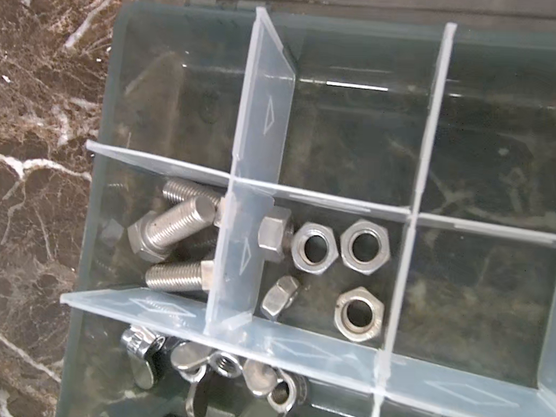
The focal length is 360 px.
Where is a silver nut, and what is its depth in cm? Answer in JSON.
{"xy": [359, 304], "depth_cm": 19.0}
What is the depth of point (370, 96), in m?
0.19
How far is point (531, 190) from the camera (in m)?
0.17
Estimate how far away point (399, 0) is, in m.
0.19
